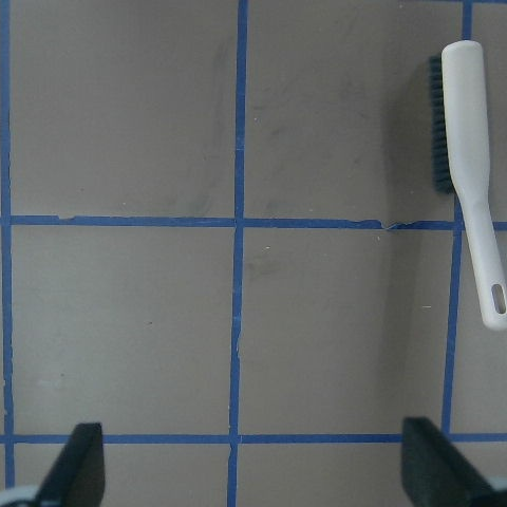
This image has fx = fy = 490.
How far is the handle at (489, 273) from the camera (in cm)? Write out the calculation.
Real size ≈ 12.3 cm
Opposite edges: (476, 201), (499, 329)
Size in pixels = √((499 − 476)² + (329 − 201)²) = 130 px
Depth = focal length × real size ÷ size in pixels = 490 × 12.3 ÷ 130 = 46.4 cm
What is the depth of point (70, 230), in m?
0.518
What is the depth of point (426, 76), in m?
0.517
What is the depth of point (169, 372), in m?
0.535
